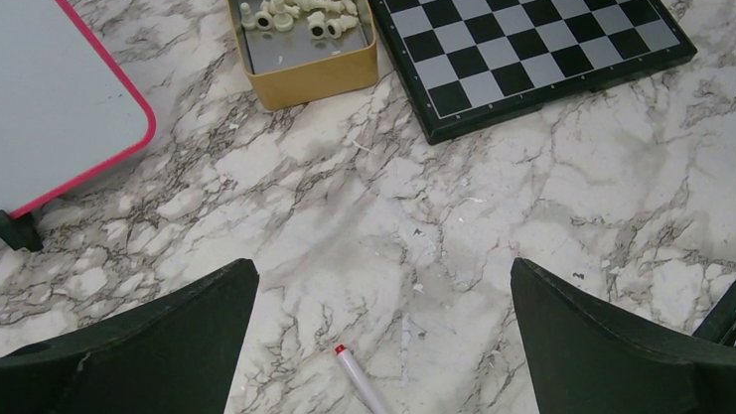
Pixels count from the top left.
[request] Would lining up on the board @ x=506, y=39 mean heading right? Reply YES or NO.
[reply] YES
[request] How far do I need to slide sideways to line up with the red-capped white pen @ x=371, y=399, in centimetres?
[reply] Looks like 1.5 cm to the left.
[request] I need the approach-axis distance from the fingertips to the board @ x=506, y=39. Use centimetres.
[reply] I'd say 31.2 cm.
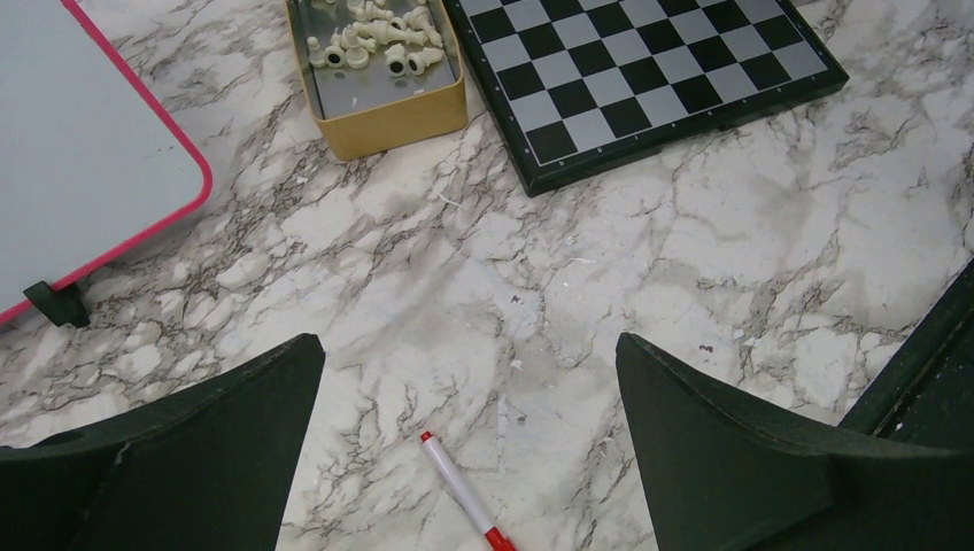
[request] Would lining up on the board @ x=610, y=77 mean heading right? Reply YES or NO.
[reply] YES
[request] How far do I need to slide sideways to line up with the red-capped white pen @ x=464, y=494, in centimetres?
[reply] Looks like 0.9 cm to the left.
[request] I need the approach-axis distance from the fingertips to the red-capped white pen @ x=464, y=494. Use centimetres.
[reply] I'd say 1.6 cm.
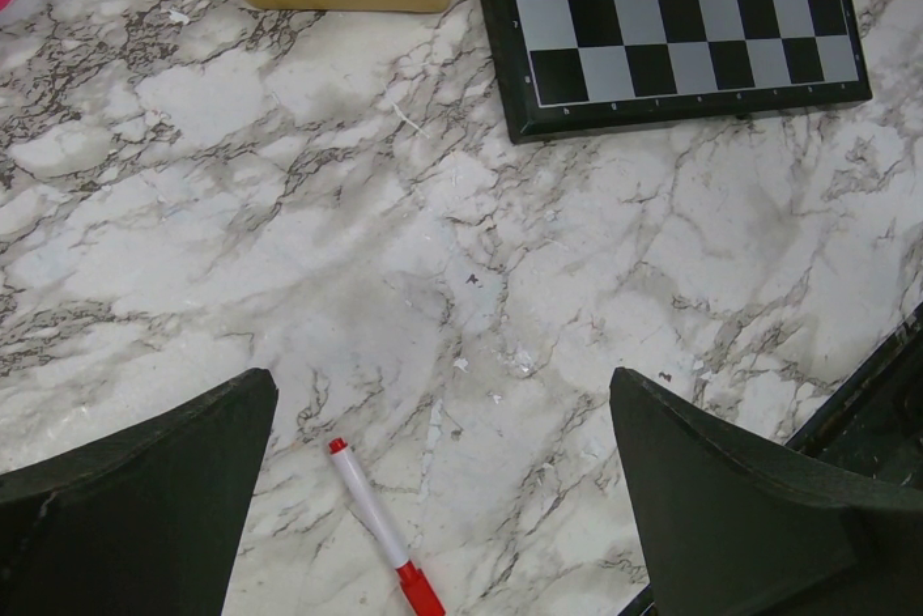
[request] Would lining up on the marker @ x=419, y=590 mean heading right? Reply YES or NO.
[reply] NO
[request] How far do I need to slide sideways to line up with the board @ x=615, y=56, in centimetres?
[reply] Looks like 9.6 cm to the right.
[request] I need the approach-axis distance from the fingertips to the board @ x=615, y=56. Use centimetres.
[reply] I'd say 24.6 cm.
